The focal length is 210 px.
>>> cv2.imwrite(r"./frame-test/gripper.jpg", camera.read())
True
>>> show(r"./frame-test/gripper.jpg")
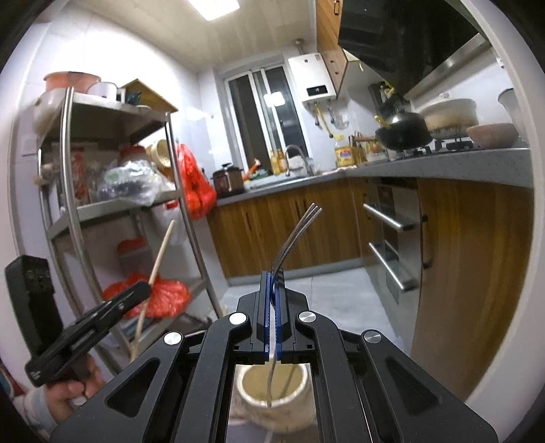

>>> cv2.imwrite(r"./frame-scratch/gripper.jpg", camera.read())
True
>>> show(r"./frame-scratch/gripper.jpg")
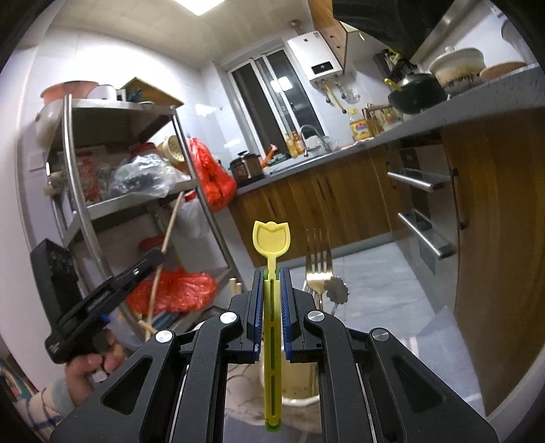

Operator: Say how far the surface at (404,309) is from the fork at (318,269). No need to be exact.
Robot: Around 0.9m
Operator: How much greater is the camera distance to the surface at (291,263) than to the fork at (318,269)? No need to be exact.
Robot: Around 1.6m
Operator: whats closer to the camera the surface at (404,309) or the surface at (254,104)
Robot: The surface at (404,309)
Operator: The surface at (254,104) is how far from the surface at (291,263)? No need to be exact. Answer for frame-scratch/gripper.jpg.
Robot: Around 1.7m
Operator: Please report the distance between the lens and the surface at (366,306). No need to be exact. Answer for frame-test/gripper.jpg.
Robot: Around 1.1m
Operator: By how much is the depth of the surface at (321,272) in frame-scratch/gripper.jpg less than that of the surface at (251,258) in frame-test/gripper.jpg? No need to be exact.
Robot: 1.6m
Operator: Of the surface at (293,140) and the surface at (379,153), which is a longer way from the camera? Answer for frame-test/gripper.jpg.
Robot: The surface at (293,140)
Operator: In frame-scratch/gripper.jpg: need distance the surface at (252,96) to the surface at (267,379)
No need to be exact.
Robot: Around 2.5m
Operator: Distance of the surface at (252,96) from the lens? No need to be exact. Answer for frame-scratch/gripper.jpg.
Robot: Around 2.0m
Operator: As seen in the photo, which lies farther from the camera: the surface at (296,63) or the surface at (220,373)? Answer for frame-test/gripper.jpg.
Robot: The surface at (296,63)
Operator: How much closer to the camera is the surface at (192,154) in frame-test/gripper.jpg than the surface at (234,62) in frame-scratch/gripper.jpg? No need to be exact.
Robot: 0.4m
